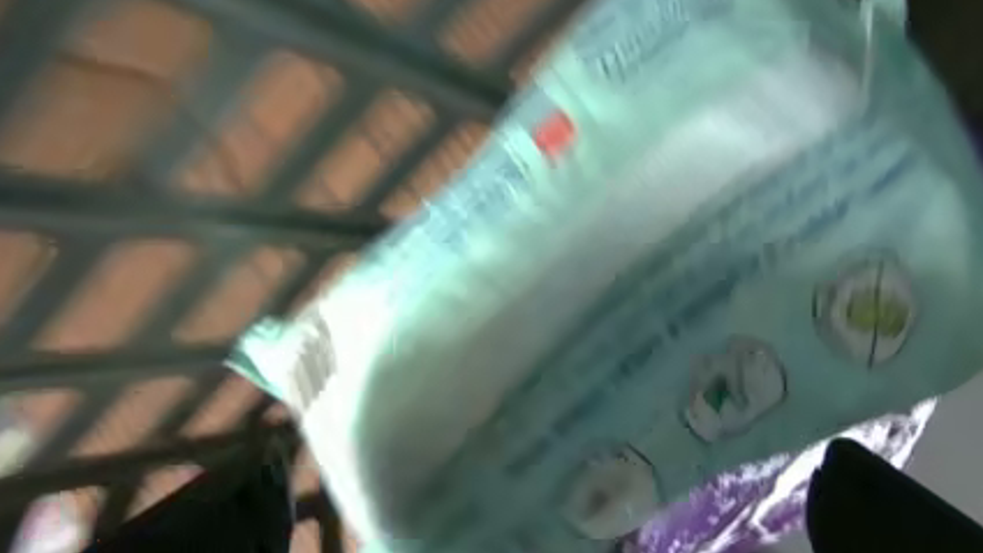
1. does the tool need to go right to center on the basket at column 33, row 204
No
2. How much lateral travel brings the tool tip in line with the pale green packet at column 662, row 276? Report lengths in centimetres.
right 1.4
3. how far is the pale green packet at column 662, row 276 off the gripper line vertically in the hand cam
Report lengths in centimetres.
up 2.7
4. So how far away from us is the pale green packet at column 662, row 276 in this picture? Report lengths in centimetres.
8.8
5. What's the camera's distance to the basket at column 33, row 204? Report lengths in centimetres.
8.9
